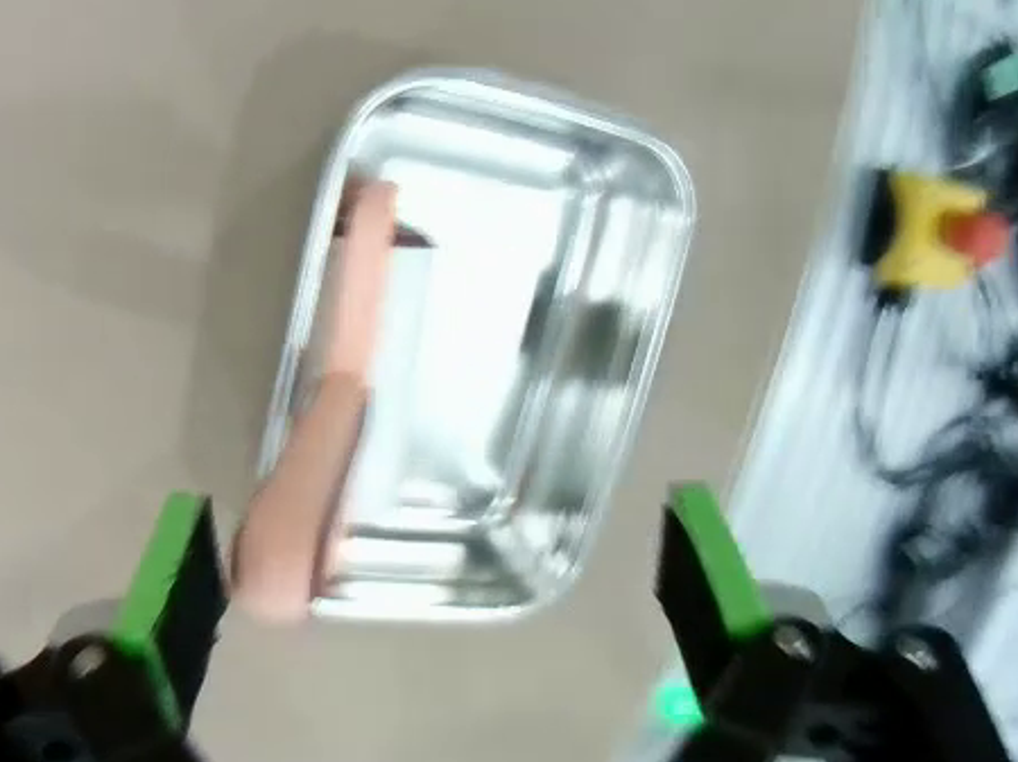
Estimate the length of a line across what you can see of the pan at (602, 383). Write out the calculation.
Actual span ~ 12.9 cm
Opposite edges: (285, 313), (644, 407)
Span in pixels = sqrt((644 - 285)**2 + (407 - 313)**2) = 371 px
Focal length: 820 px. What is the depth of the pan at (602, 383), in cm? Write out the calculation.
Distance = focal length * actual span / span in pixels = 820 * 12.9 / 371 = 28.5 cm
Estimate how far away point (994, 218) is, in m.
0.465
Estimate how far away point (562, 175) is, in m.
0.316
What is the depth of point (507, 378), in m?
0.335
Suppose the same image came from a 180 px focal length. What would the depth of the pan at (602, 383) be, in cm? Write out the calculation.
Distance = focal length * actual span / span in pixels = 180 * 12.9 / 371 = 6.3 cm
